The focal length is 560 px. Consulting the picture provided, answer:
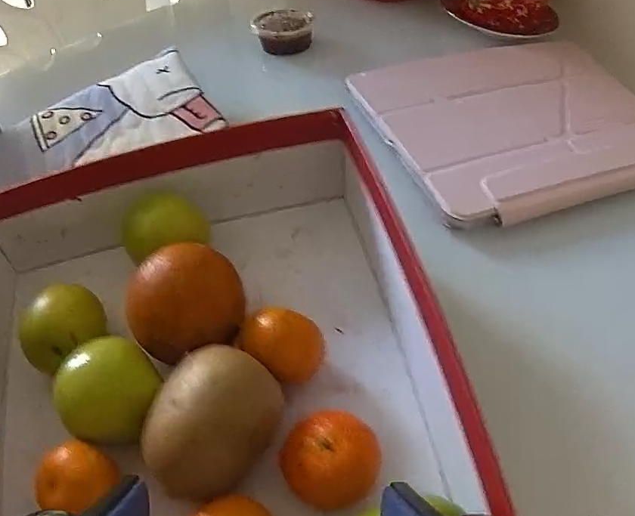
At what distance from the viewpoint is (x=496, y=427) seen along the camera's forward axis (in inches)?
10.44

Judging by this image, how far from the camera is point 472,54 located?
18.55 inches

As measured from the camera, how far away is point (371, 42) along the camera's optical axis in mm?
513

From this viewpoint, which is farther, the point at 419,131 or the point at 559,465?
the point at 419,131

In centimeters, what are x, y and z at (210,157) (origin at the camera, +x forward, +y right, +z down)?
(30.4, -5.8, -5.6)

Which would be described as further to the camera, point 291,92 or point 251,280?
point 291,92

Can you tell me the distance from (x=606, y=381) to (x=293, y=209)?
0.681 feet

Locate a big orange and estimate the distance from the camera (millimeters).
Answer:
[184,303], 243 millimeters

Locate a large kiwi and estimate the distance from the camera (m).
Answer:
[212,421], 0.209 m

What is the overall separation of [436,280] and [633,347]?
126mm

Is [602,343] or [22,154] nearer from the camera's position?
[602,343]

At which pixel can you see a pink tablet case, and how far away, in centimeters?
(514,122), 40.6 centimeters

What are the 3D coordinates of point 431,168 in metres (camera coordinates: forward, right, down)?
(0.373, 0.077, -0.062)

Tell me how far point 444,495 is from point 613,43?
1.510ft

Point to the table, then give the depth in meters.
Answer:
[552, 303], 0.314 meters

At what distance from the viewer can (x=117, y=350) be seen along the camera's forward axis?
23.3 centimetres

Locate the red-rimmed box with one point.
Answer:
(423, 303)

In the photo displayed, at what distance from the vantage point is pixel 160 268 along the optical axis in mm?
250

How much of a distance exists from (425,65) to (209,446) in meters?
0.373

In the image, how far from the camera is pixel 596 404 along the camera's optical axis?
271 mm

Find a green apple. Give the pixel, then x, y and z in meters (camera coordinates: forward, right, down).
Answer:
(104,387), at (0.223, -0.090, 0.054)

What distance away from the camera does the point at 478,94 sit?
430 millimetres

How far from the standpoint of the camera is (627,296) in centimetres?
31.6
